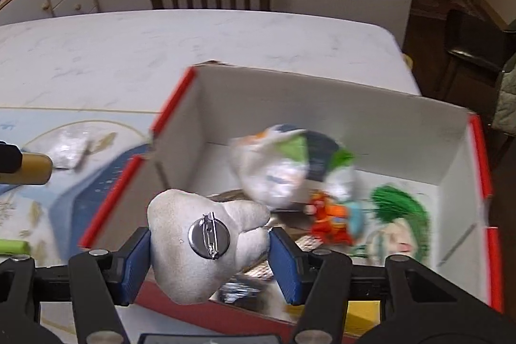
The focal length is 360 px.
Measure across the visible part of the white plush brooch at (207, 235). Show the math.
Physical size: about 4.2 cm
Endpoints: (205, 300), (209, 199)
Size in pixels = sqrt((209 - 205)^2 + (300 - 199)^2) = 101 px
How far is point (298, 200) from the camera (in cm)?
29.3
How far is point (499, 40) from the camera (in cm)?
105.1
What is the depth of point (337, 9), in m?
1.24
